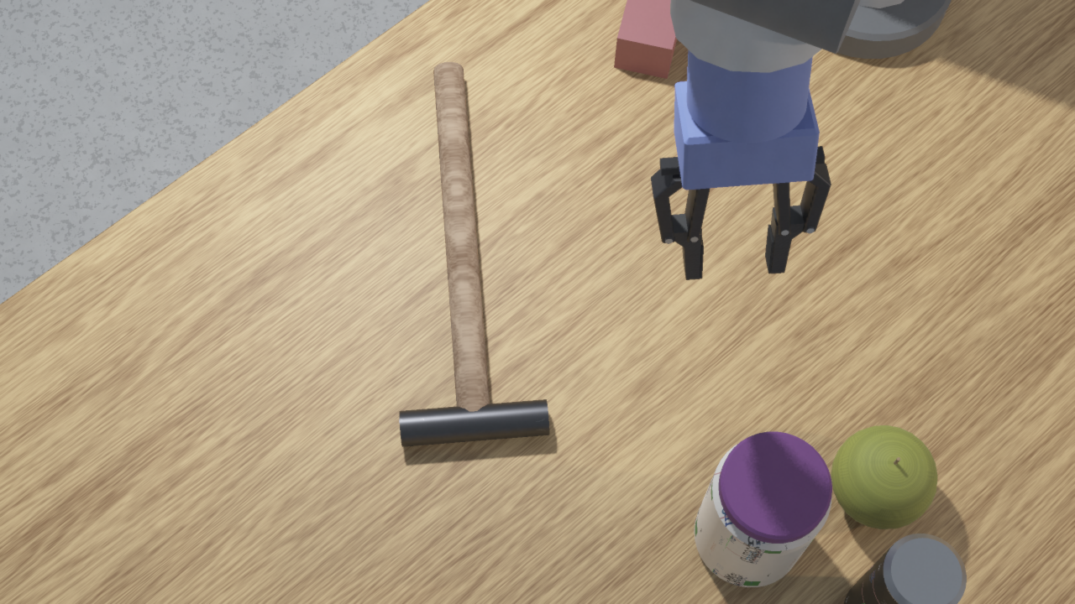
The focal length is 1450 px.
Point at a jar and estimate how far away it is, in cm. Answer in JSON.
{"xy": [762, 508], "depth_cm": 93.6}
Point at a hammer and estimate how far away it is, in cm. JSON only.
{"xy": [464, 299], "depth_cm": 111.2}
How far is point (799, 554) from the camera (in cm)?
98.4
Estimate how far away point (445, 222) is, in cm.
114.5
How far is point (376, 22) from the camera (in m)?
2.014
